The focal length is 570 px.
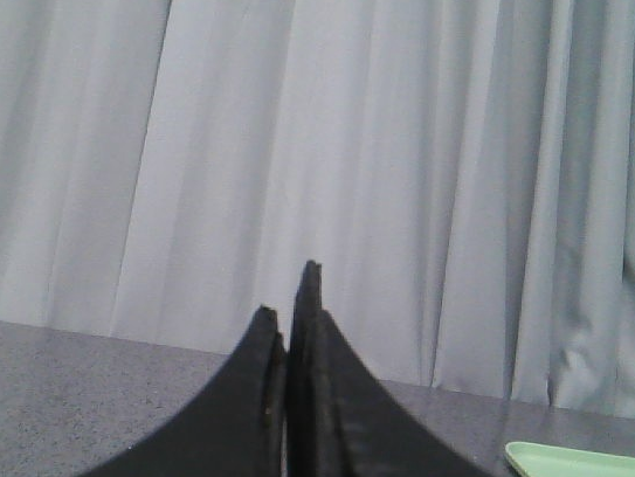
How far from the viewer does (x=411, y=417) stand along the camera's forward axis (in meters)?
0.081

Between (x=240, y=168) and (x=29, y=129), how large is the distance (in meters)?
0.288

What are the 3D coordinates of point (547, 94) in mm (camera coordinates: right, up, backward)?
(317, 199, -800)

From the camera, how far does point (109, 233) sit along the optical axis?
76.8 cm

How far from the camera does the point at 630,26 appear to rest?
0.804 metres

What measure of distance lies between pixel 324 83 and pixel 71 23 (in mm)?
351

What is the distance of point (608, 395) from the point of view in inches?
32.46

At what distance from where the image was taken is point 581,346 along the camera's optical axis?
0.821m

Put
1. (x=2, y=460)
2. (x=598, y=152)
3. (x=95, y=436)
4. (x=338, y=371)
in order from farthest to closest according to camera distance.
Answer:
1. (x=598, y=152)
2. (x=95, y=436)
3. (x=2, y=460)
4. (x=338, y=371)

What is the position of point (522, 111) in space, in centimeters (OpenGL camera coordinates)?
(28.5, 17.7, -80.9)

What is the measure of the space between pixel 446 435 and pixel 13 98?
686mm

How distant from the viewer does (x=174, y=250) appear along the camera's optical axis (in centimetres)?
77.4

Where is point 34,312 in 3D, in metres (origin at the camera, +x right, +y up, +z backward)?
(-0.379, -0.099, -0.764)

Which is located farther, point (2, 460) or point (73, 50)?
point (73, 50)

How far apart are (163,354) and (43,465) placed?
0.330 m

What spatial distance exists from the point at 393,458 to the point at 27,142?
81.7 cm

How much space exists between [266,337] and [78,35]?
78.1cm

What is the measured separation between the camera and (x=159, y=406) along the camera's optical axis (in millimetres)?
560

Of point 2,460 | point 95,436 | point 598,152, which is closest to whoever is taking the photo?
point 2,460

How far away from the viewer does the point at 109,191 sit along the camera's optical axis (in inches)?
30.19

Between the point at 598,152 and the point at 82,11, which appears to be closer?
the point at 82,11

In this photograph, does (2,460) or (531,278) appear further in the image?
(531,278)

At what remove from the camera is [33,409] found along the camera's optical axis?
19.80 inches
